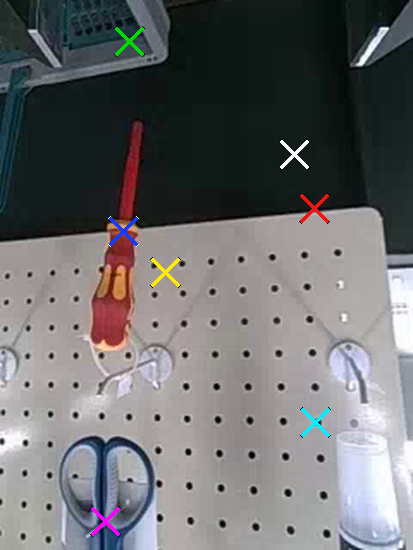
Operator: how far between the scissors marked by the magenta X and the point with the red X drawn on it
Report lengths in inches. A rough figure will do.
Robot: 12
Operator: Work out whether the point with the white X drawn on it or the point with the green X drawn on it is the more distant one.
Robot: point with the white X drawn on it
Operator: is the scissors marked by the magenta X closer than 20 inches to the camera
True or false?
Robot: True
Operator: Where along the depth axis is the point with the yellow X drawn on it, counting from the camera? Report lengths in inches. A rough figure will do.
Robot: 14
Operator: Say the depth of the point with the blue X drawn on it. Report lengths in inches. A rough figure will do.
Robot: 11
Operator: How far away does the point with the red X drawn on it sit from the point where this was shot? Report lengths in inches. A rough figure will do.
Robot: 14
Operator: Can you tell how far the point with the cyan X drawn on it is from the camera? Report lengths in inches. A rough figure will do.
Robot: 13
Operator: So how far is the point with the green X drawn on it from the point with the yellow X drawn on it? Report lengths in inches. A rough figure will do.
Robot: 8
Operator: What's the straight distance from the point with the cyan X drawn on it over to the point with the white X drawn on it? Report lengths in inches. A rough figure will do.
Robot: 10
